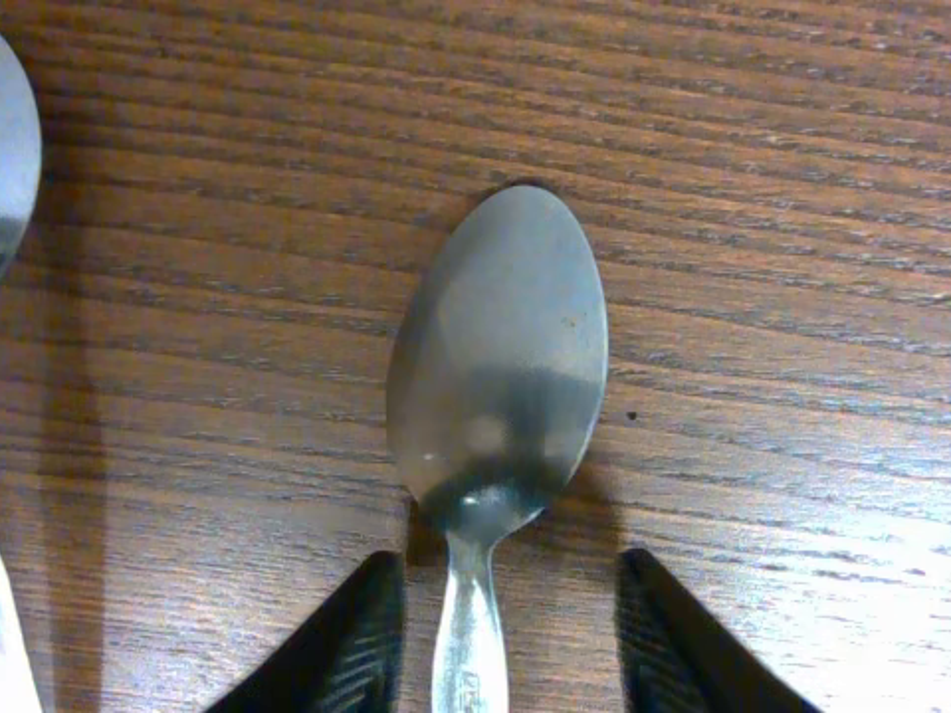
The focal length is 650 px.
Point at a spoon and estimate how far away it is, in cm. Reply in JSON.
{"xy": [498, 365], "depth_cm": 8.9}
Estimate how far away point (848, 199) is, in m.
0.08
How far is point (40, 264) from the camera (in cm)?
9.2
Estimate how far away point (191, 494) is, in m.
0.10
